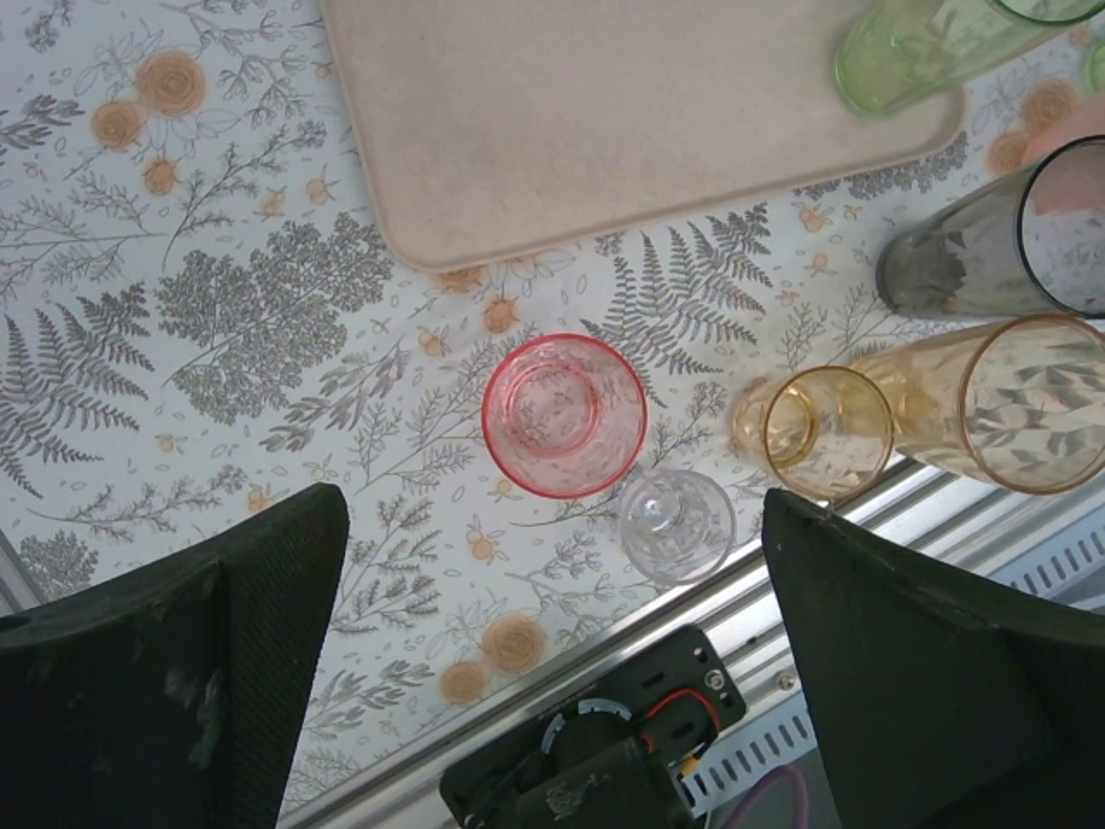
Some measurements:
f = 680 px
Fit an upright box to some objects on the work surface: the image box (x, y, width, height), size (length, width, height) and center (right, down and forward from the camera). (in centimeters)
small clear glass: [482, 333, 165, 166]; [9.7, 9.3, 7.9]; [0.7, 0.4, 39.3] cm

